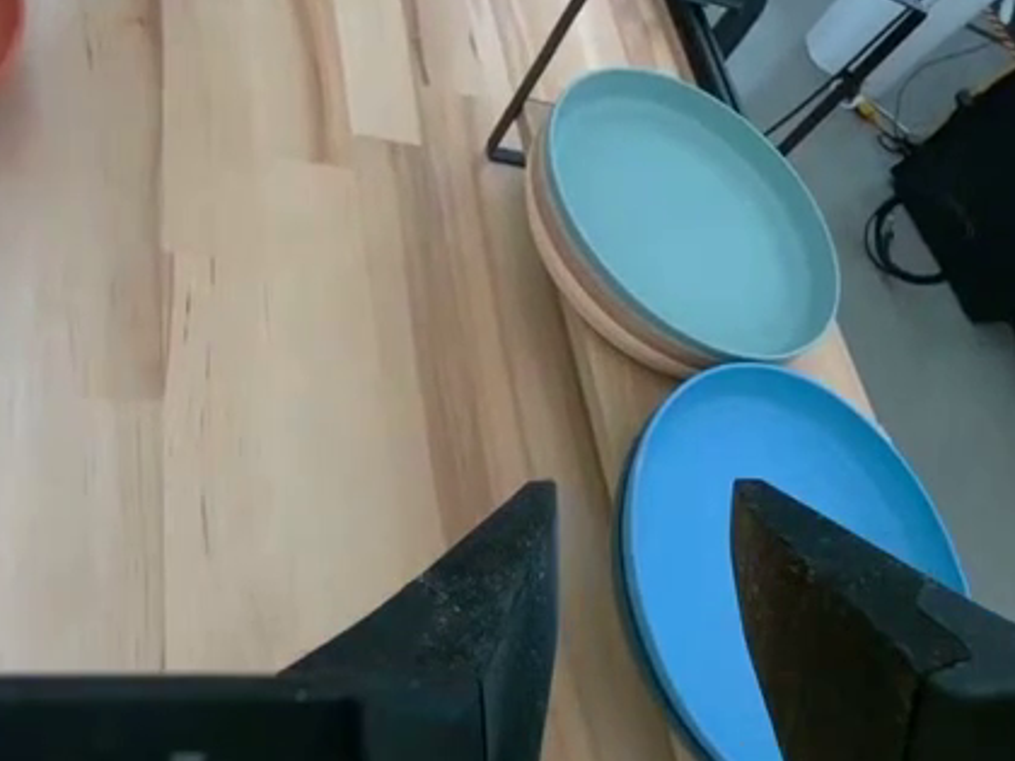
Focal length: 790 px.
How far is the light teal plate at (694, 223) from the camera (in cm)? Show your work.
True span ≈ 19.0 cm
Edge pixels: (568, 92), (816, 340)
Apparent span = sqrt((816 - 568)^2 + (340 - 92)^2) = 351 px
Depth = focal length * true span / apparent span = 790 * 19.0 / 351 = 42.8 cm
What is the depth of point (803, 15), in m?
2.998
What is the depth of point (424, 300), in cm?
40.7
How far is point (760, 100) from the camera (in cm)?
253.6
